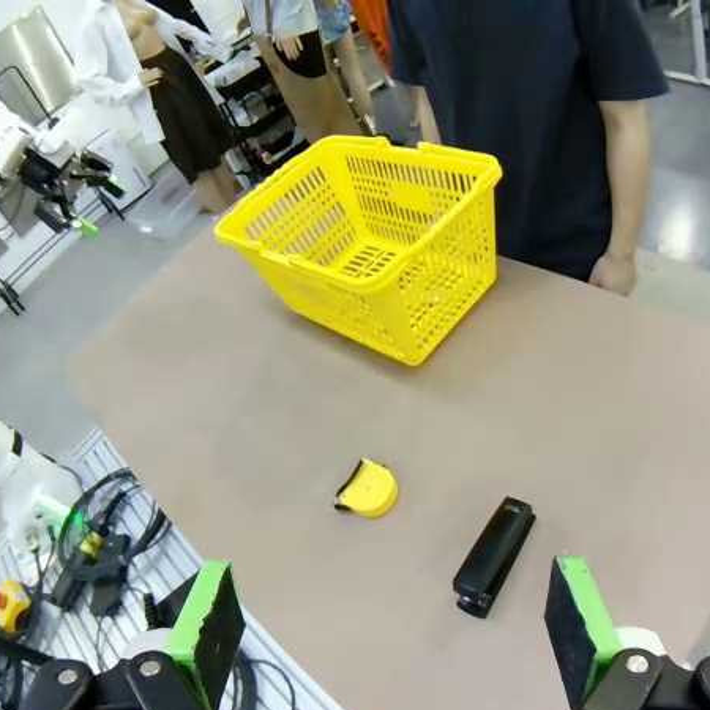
> To push the black stapler aside, should the gripper travel along the left or right part of the frame?
Right.
> Of the yellow tape measure and the black stapler, how many sit further right in the photo than the black stapler: none or one?
None.
